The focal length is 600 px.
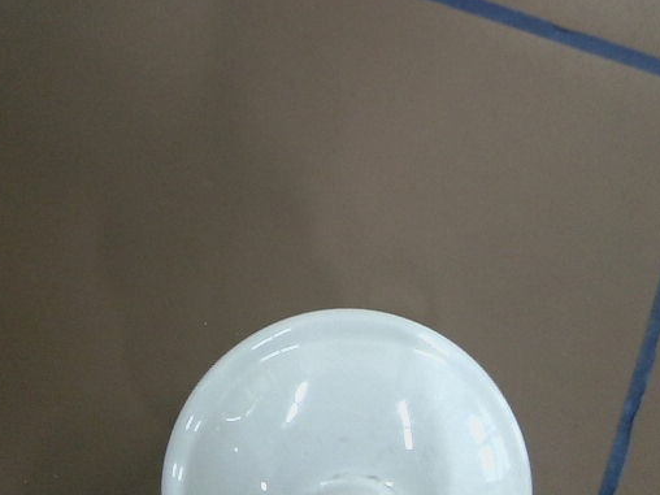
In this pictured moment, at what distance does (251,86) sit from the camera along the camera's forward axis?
0.326 meters

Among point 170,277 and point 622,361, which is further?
point 622,361

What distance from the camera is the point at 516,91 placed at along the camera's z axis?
1.108ft

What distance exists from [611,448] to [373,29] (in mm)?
267

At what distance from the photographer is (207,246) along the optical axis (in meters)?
0.323

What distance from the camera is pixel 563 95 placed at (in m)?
0.340

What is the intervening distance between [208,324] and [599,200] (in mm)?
226

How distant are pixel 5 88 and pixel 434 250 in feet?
0.809

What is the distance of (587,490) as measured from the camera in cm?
34.0

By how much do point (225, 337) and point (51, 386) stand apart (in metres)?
0.094

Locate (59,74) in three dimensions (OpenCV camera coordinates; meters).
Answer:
(-0.145, -0.093, 0.318)

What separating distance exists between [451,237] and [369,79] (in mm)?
98

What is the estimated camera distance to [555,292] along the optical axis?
0.339 m

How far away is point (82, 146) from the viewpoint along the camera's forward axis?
1.044 ft

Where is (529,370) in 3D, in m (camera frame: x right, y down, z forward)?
(0.109, 0.068, 0.338)

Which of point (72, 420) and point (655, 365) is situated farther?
point (655, 365)

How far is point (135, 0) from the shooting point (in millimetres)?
321

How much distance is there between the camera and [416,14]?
0.334 meters

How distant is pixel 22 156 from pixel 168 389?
5.75 inches

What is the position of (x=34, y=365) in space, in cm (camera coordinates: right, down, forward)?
(-15.5, 6.2, 31.5)
